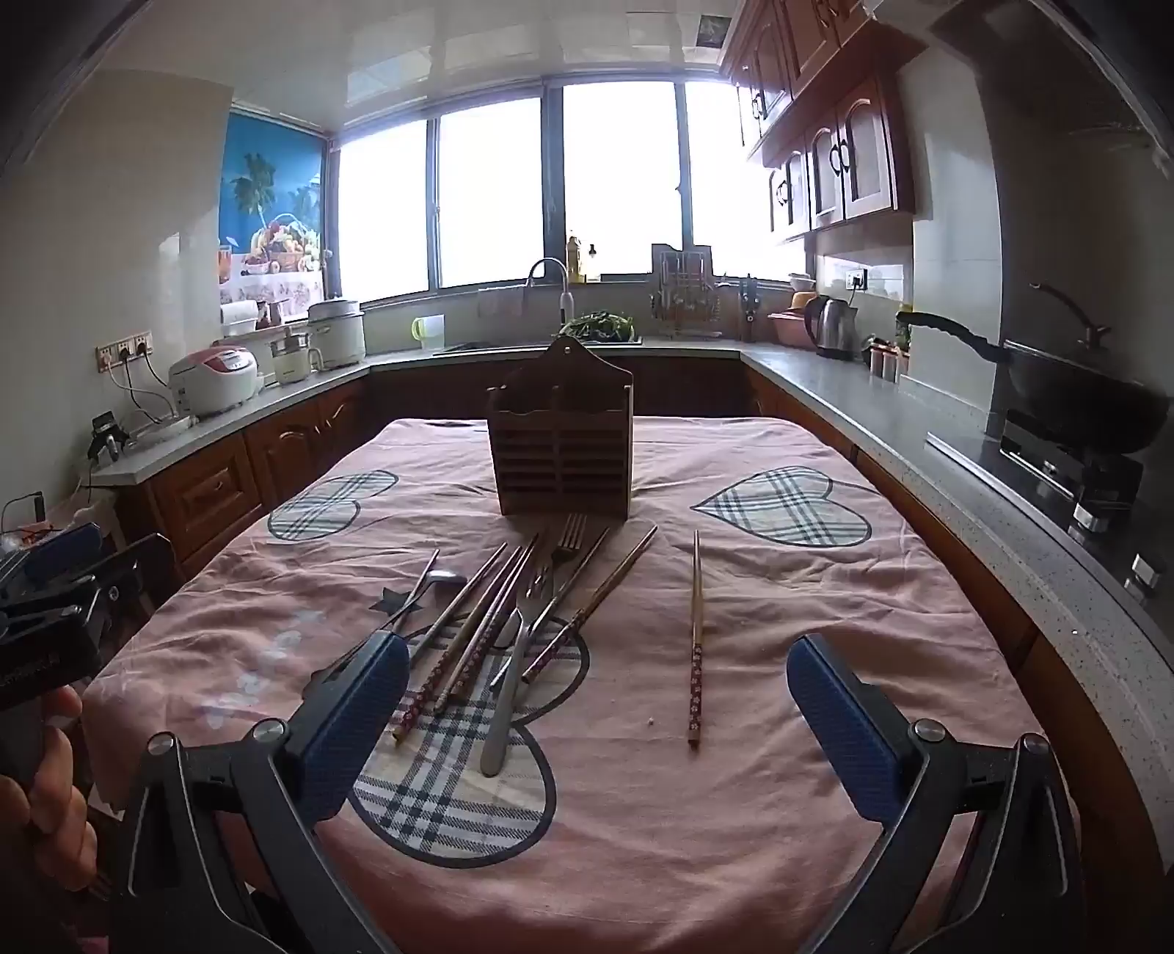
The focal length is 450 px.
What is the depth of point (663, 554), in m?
0.407
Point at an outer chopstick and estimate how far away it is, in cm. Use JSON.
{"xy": [422, 643], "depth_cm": 30.0}
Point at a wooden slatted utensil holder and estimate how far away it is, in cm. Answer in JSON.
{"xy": [560, 415], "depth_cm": 43.7}
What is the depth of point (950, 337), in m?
0.685
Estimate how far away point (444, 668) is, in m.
0.280
